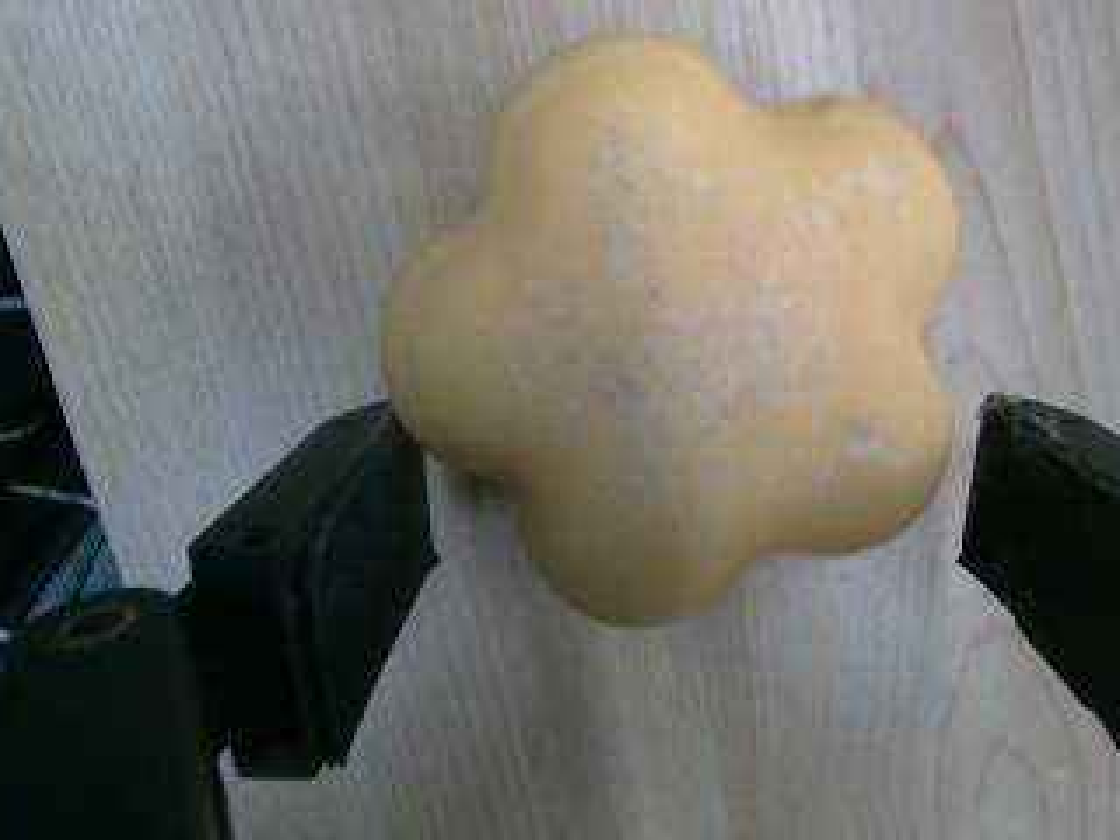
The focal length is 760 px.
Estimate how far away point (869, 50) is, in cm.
10.6
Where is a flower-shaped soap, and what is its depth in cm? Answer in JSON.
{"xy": [656, 351], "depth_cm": 7.7}
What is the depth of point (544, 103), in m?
0.075
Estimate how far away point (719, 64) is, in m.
0.105
